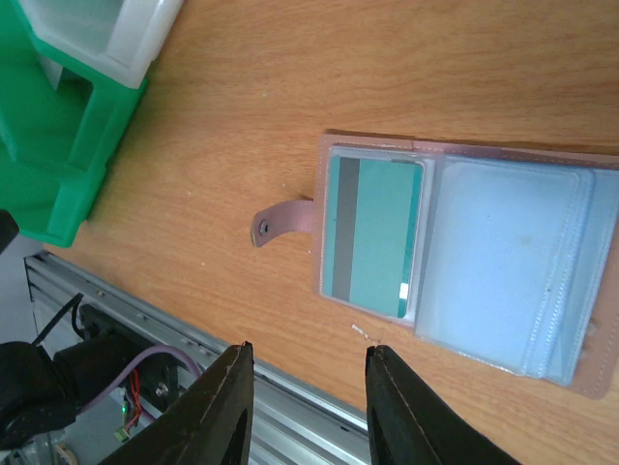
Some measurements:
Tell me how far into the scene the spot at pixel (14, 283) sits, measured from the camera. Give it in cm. Maybe 61.3 cm.
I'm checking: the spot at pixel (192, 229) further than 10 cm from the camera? Yes.
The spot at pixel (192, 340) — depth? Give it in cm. About 36.8 cm.
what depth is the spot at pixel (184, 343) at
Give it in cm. Somewhere near 37.5 cm.
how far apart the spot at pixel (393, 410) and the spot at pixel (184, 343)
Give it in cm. roughly 34.7 cm
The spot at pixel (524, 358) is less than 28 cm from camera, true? Yes.
